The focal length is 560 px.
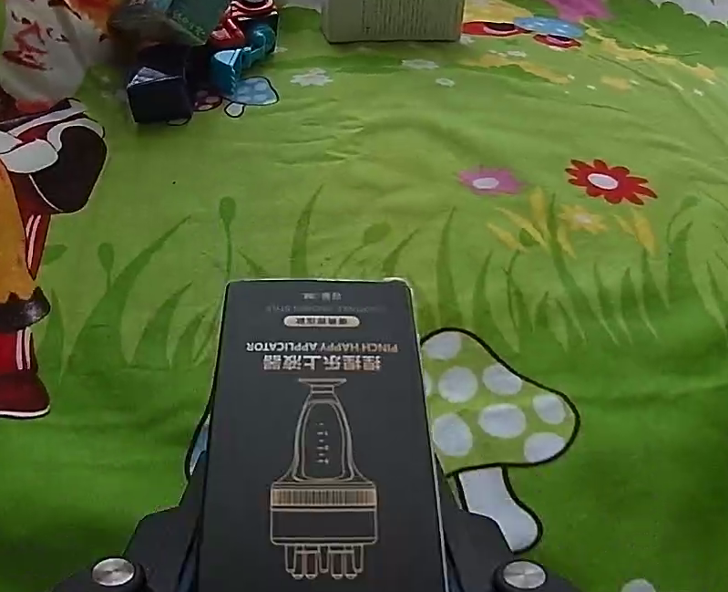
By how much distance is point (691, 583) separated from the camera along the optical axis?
113 millimetres

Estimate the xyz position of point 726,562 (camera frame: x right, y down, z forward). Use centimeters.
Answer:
(10.0, 7.0, 11.7)

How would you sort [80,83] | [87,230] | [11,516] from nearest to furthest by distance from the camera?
[11,516] → [87,230] → [80,83]

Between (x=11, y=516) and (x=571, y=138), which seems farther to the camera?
(x=571, y=138)

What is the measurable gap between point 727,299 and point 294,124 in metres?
0.195

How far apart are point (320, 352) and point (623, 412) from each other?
96mm

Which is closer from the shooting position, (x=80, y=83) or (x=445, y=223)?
(x=445, y=223)

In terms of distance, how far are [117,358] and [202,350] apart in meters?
0.026

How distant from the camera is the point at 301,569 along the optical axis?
0.248 ft

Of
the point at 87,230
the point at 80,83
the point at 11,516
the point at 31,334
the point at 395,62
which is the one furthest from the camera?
the point at 395,62

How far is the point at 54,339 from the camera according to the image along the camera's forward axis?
0.513 ft

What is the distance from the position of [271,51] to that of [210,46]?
1.95 inches

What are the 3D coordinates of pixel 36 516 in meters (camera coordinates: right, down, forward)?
(-0.077, 0.052, 0.109)

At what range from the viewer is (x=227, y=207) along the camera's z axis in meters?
0.201

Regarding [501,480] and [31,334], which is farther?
[31,334]

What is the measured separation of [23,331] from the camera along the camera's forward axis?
0.156 meters

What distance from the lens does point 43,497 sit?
0.113 meters

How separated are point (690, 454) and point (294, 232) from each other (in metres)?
0.146

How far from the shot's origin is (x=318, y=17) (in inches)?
13.26

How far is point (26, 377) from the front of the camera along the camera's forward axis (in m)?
0.145

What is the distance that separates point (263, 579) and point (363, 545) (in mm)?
16

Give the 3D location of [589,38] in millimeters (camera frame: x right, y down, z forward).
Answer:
(168, -187, 357)

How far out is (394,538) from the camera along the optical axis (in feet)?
0.264
